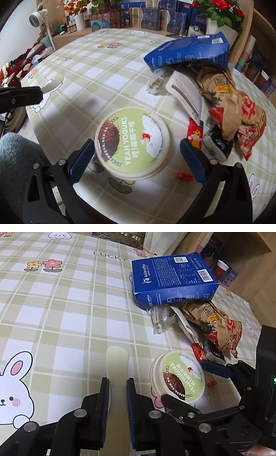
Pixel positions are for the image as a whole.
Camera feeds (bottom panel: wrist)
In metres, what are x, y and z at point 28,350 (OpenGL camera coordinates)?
(-0.131, -0.008, -0.166)

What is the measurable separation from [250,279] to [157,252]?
0.550 metres

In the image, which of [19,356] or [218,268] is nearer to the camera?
[19,356]

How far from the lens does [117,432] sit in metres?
0.101

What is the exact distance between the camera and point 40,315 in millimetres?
200

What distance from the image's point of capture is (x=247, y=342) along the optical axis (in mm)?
457

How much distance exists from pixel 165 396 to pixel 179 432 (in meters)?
0.133

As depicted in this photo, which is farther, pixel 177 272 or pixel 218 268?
pixel 218 268

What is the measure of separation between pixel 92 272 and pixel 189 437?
1.078 ft

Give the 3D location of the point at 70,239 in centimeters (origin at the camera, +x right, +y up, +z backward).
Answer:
(-18.5, 30.3, -37.3)

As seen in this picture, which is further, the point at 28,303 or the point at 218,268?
the point at 218,268

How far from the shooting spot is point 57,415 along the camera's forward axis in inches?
5.63

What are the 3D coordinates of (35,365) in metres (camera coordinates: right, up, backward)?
(-0.117, -0.025, -0.161)

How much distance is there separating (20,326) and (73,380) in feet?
0.339

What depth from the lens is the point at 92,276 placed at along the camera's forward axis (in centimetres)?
29.9

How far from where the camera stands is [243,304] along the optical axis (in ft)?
2.295

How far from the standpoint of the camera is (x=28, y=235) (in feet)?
1.033

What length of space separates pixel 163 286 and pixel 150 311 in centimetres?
5.1

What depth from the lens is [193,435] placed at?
0.232 feet

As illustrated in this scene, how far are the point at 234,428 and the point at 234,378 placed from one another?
0.328 feet

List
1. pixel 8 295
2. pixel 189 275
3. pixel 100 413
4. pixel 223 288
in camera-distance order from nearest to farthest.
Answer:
pixel 100 413
pixel 8 295
pixel 189 275
pixel 223 288

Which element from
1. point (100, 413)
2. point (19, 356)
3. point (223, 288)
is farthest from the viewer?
point (223, 288)

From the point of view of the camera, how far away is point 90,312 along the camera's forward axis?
0.795 feet
